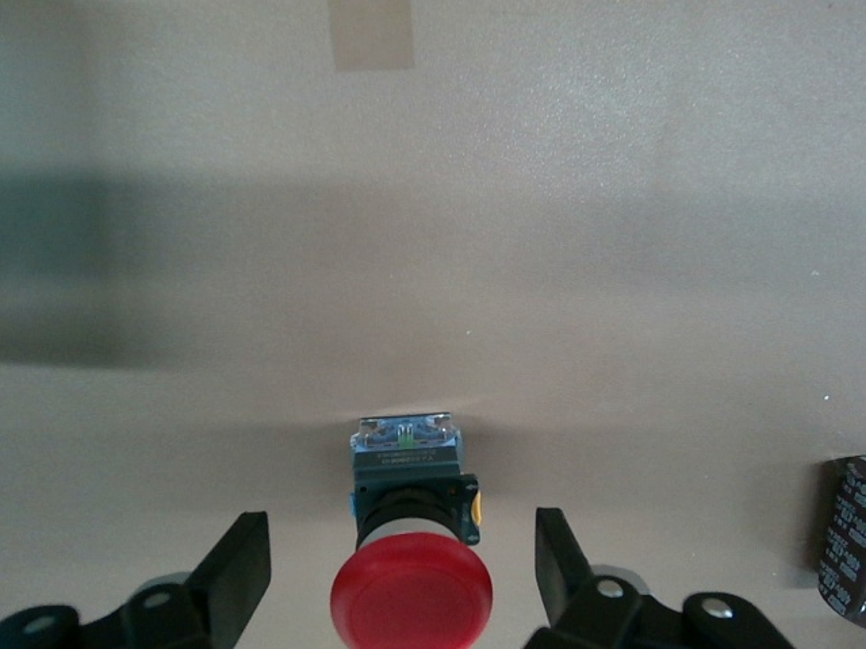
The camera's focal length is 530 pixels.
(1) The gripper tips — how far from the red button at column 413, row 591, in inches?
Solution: 1.8 in
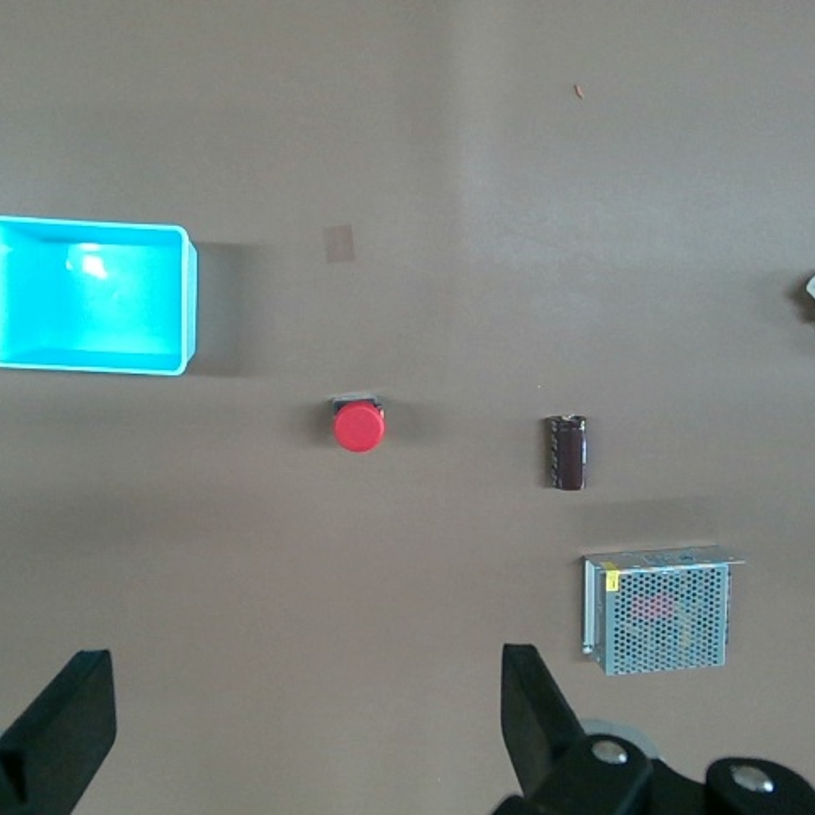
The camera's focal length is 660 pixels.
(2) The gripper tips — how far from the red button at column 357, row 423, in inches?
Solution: 13.3 in
